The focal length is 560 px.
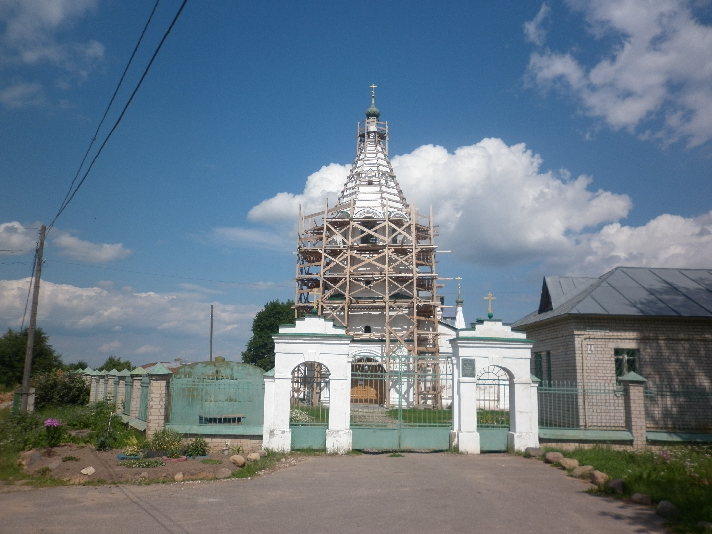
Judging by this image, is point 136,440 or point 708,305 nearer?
point 136,440

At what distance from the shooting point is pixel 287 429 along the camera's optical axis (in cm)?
1177

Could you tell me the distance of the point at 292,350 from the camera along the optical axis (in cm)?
1210

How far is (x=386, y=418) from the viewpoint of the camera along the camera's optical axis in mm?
14039

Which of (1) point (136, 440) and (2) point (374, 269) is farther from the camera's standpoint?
(2) point (374, 269)

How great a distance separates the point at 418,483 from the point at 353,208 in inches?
788

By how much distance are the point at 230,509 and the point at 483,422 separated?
7501mm

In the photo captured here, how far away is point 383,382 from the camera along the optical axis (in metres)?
23.8

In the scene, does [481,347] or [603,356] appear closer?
[481,347]

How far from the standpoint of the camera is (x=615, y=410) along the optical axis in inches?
582

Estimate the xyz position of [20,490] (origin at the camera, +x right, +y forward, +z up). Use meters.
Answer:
(-5.21, 8.70, -3.47)

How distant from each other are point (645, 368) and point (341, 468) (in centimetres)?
978

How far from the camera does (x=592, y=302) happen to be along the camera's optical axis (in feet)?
52.9

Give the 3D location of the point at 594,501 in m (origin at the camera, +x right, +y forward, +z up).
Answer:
(3.40, 8.00, -3.34)

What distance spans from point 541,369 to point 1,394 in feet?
87.9

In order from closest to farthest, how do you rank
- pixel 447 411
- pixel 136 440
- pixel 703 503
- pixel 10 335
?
pixel 703 503
pixel 136 440
pixel 447 411
pixel 10 335

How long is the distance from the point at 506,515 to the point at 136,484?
574cm

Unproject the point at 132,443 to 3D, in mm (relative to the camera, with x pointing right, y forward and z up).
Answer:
(-4458, 11180, -3525)

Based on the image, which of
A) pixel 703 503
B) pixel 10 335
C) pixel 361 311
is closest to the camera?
pixel 703 503

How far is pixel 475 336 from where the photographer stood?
489 inches

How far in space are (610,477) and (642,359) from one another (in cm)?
757

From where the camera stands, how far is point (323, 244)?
88.6 feet

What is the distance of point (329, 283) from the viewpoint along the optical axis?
87.4 feet
